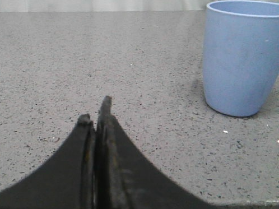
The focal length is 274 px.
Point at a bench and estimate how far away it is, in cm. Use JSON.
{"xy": [33, 74], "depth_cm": 38.5}
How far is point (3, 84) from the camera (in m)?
0.357
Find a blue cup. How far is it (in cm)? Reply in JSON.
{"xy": [239, 57], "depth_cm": 24.7}
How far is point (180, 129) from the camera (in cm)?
26.2
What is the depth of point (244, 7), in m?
0.291
